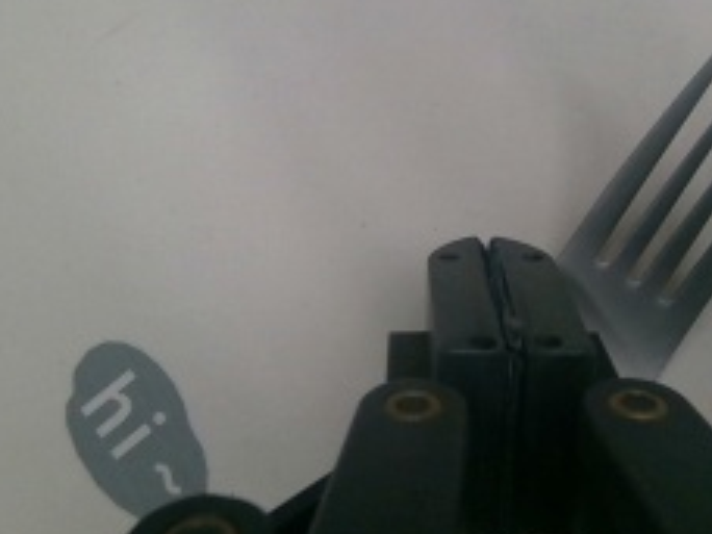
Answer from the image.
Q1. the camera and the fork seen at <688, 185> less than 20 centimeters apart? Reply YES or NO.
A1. YES

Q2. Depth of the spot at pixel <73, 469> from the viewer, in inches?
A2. 5 inches

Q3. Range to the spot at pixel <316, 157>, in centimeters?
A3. 12 centimeters

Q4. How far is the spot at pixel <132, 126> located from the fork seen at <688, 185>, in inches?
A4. 4 inches

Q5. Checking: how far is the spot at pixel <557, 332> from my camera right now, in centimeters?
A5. 8 centimeters

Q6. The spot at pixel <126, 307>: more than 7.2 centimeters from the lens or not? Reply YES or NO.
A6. YES

